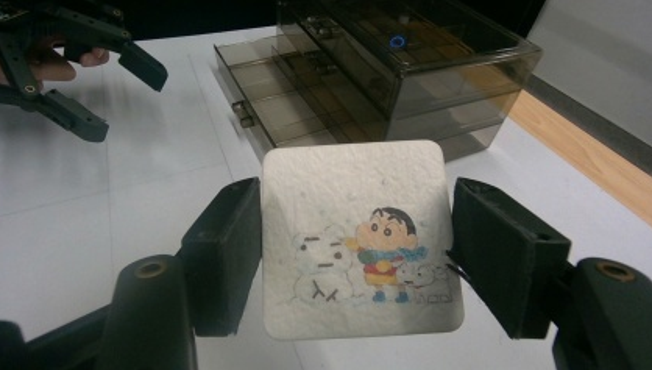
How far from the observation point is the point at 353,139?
28.2 cm

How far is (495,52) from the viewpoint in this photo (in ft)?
0.766

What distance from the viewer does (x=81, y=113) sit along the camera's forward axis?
225mm

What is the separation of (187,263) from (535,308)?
0.070 m

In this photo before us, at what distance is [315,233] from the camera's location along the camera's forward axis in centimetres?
8.5

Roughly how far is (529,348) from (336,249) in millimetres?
187

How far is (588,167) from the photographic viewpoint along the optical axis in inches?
13.34

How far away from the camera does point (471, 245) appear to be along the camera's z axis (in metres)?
0.082

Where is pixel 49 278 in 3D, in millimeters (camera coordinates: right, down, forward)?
(-175, 59, 214)

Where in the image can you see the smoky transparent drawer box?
(403,83)

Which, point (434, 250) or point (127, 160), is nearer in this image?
point (434, 250)

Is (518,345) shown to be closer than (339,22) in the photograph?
Yes

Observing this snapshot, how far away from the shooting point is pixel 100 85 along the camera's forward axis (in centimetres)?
35.0

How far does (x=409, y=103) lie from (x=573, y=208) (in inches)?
6.91

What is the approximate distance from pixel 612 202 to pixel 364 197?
30.8 centimetres

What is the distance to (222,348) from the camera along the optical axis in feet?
0.633

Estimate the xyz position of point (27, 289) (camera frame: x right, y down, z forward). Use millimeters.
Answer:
(-184, 64, 208)

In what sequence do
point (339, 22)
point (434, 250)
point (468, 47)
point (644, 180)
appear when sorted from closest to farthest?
1. point (434, 250)
2. point (339, 22)
3. point (468, 47)
4. point (644, 180)
